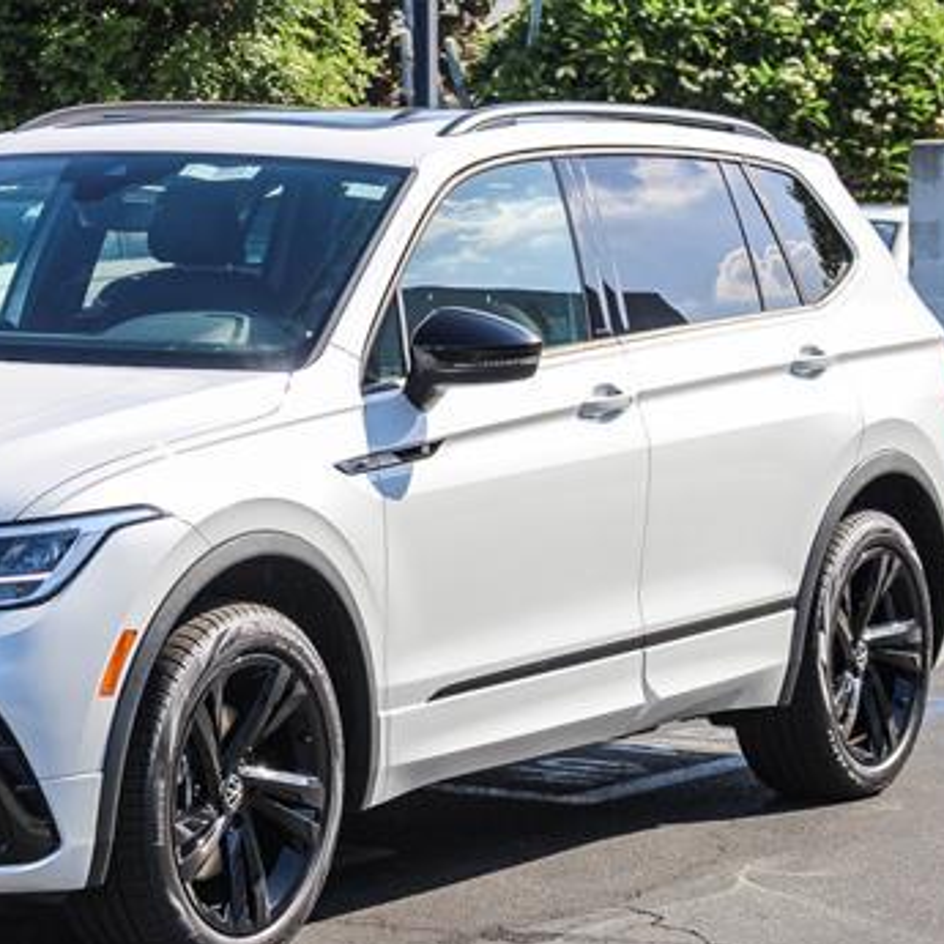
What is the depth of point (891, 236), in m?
17.078
